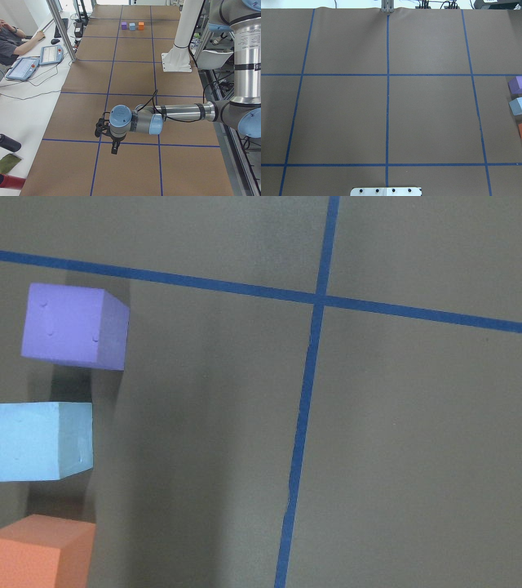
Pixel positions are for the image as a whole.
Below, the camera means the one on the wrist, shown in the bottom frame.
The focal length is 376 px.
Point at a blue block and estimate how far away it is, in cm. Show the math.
Pixel: (45, 440)
Edges: (45, 401), (46, 480)
Apparent size = √((46 − 45)² + (480 − 401)²) = 79 px
Real size ≈ 6.2 cm
Depth = focal length × real size / apparent size = 376 × 6.2 / 79 = 29.5 cm
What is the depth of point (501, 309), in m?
0.365
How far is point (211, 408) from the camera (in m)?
0.359
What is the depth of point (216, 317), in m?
0.364
